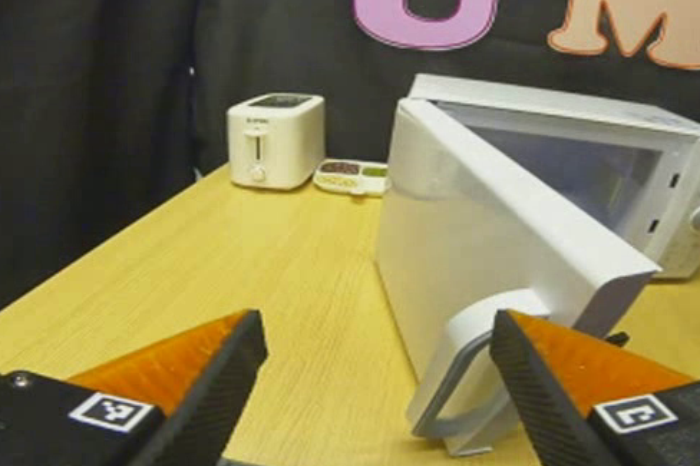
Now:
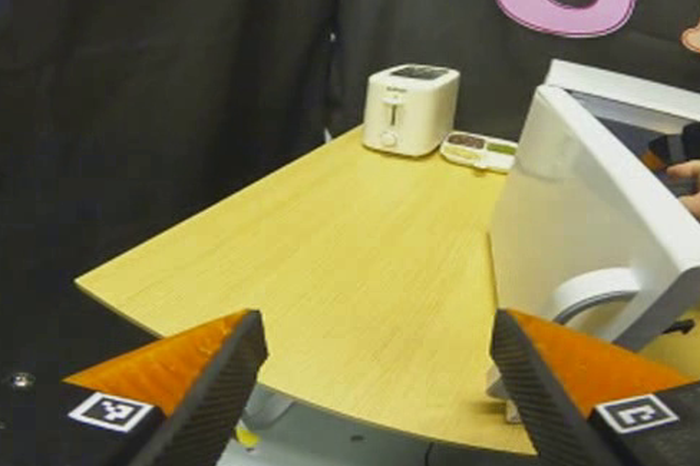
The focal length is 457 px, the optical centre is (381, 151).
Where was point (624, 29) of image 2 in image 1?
[487, 37]
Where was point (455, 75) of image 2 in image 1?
[319, 100]
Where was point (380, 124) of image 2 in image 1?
[246, 158]
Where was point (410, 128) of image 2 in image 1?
[277, 160]
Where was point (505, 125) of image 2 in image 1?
[376, 146]
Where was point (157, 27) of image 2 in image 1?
[7, 68]
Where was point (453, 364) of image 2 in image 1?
[370, 405]
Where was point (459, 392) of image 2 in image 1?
[387, 432]
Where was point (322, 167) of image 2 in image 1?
[191, 208]
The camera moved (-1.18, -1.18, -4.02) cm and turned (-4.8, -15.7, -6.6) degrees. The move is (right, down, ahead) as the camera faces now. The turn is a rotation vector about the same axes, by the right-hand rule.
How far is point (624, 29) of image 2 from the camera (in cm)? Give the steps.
In image 1: (487, 37)
Lens distortion: too large to triangulate
Depth ≈ 73.5 cm
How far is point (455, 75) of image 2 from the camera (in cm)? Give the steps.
In image 1: (319, 100)
Lens distortion: too large to triangulate
Depth ≈ 87.3 cm
